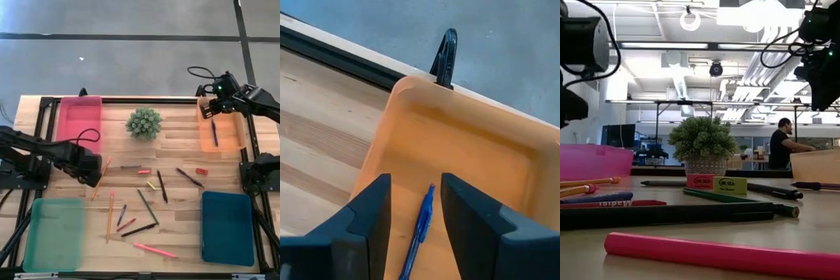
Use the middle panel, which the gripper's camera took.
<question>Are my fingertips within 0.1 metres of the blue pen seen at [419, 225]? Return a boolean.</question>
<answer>false</answer>
